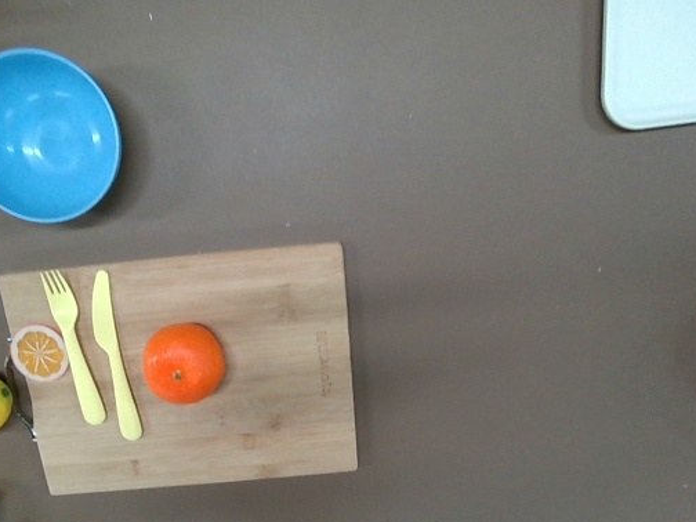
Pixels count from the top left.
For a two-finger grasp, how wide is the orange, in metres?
0.074 m
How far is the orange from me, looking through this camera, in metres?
0.472 m
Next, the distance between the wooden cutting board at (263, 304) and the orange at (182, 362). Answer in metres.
0.097 m
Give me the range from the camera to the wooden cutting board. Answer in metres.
0.516 m
